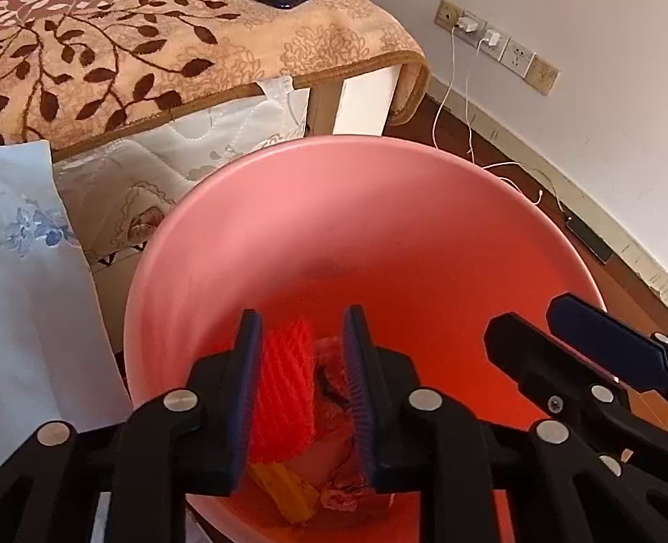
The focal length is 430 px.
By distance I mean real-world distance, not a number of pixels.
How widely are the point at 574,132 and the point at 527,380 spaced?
1144 mm

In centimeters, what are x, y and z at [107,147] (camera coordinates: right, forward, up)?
(-18.9, 30.8, 10.0)

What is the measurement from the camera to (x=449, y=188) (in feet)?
0.805

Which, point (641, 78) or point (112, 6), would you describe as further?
point (641, 78)

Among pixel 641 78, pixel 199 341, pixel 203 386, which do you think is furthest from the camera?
pixel 641 78

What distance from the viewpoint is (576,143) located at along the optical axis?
1011 mm

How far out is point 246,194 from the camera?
215mm

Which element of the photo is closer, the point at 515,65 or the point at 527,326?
the point at 527,326

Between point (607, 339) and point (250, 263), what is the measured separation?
0.198 m

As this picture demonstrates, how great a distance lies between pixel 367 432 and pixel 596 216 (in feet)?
4.041

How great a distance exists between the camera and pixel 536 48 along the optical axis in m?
0.955

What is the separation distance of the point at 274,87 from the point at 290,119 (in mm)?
95

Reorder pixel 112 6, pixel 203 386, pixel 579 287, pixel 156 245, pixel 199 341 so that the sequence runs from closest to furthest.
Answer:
pixel 203 386
pixel 156 245
pixel 579 287
pixel 199 341
pixel 112 6

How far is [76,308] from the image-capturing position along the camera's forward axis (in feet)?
0.609

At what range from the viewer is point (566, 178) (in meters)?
1.070

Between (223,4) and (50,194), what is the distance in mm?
275

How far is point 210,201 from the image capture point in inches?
7.67

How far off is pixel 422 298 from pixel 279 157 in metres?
0.150

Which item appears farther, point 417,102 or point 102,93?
point 417,102

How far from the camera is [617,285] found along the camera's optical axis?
976mm

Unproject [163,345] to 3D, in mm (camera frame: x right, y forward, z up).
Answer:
(-72, 170, -33)

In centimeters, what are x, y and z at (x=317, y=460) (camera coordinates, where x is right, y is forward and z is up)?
(-1.1, 31.6, -15.2)

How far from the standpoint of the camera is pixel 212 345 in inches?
9.79
